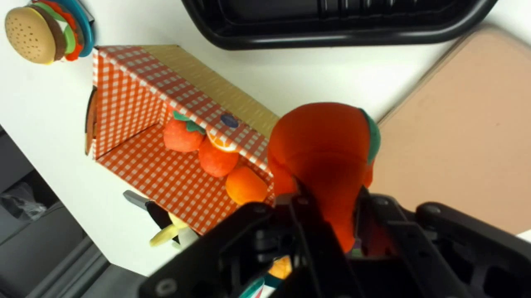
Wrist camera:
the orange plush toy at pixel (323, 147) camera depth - 14 centimetres
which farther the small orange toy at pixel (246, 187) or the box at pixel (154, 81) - the small orange toy
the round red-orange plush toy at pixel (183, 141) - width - 5 centimetres
